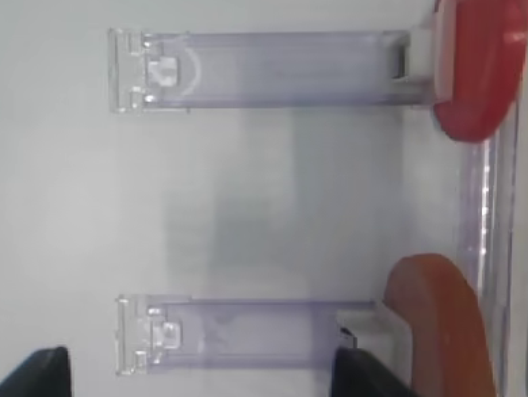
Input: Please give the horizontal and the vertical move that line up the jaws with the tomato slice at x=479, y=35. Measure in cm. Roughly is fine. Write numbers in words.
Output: Eleven centimetres to the right, four centimetres up
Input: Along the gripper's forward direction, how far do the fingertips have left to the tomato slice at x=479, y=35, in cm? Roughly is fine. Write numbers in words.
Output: Fifteen centimetres
